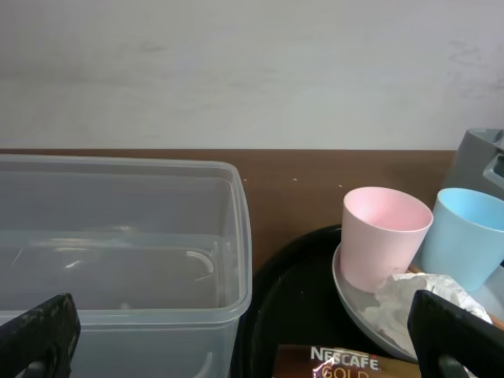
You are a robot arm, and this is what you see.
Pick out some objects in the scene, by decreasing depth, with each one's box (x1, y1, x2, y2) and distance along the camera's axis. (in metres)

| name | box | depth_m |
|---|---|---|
| crumpled white tissue | [362, 273, 491, 356] | 0.287 |
| pink plastic cup | [340, 187, 434, 293] | 0.287 |

